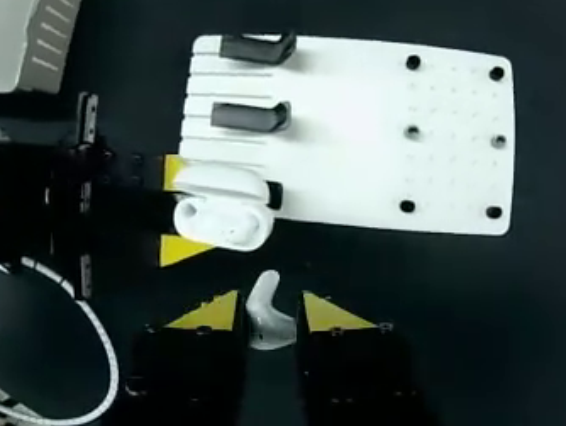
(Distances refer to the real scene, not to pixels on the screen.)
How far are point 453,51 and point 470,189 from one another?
0.12m

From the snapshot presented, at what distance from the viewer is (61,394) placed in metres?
0.37

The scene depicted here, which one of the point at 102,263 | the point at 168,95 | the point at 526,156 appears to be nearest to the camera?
the point at 102,263

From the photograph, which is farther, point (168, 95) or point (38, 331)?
point (38, 331)

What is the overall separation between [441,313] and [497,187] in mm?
121

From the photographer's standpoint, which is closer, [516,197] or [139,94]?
[516,197]

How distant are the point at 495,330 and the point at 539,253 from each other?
0.270 ft

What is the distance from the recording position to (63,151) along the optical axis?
18.9cm

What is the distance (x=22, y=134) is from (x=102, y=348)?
277mm

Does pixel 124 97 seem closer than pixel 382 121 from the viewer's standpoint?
No

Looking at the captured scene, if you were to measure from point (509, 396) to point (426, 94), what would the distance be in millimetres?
323

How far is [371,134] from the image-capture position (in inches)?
11.17

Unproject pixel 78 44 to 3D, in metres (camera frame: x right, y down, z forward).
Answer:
(-0.240, -0.188, 0.334)

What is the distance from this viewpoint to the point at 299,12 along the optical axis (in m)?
0.29

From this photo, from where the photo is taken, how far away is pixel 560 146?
0.858 feet

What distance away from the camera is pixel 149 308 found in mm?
338

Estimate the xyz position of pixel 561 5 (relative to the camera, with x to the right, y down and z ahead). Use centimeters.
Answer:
(30.2, -20.2, 24.4)

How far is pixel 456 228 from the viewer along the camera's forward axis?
0.914 feet

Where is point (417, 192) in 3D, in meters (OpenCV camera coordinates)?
(0.112, -0.014, 0.282)

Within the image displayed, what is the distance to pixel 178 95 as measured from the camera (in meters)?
0.32

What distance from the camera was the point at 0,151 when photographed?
14.8 cm

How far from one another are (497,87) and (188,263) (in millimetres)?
325

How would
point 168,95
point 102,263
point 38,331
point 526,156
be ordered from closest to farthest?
point 102,263 < point 526,156 < point 168,95 < point 38,331
